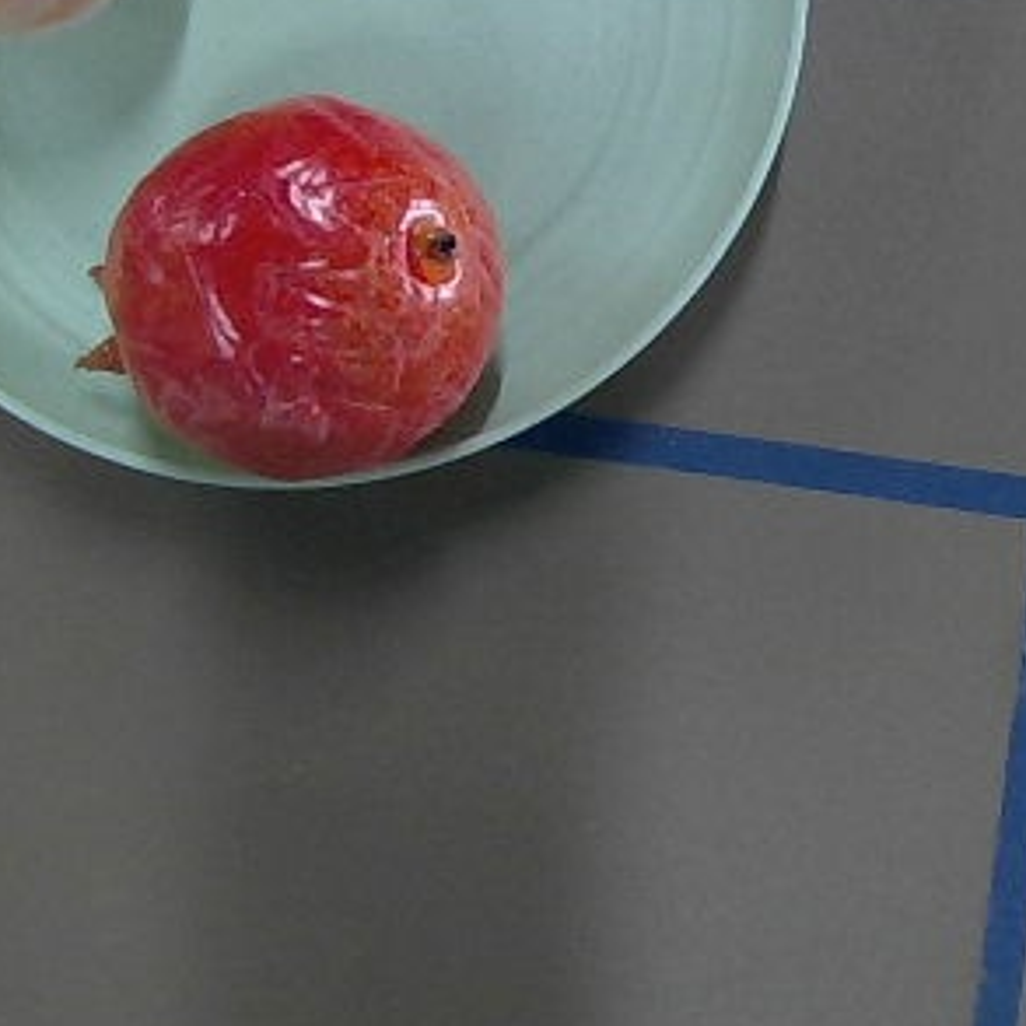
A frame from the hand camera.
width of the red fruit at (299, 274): 77 mm
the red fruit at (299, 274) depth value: 311 mm
